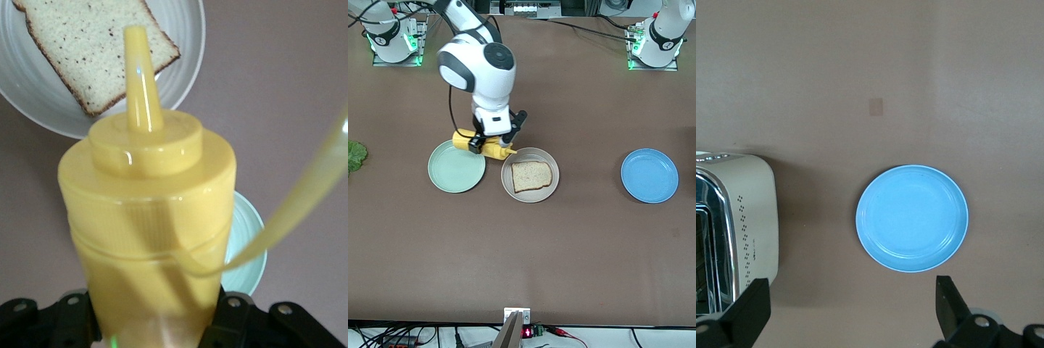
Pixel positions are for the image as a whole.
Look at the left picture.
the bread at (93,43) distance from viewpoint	26 cm.
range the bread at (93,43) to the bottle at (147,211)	24 cm.
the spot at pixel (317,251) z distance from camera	39 cm.
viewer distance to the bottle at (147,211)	7 cm.
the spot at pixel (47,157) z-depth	29 cm.
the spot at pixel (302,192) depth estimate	36 cm.
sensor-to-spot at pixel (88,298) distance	12 cm.
